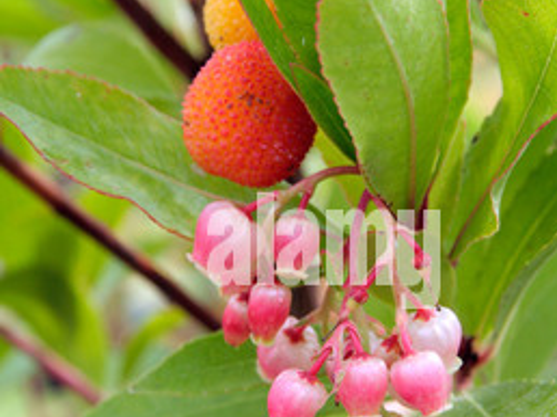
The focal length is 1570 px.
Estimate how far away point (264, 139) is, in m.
0.20
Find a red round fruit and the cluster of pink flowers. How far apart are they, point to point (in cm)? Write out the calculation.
Red round fruit: at (245, 117), depth ≈ 20.1 cm
Cluster of pink flowers: at (337, 361), depth ≈ 19.4 cm
Gap in the image plane ≈ 3.3 cm
Depth gap = 20.1 − 19.4 = 0.7 cm
Total distance = √(gap in the image plane² + depth gap²) = √(3.3² + 0.7²) = 3.4 cm
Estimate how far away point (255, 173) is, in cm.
20.5
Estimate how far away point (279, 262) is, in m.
0.20
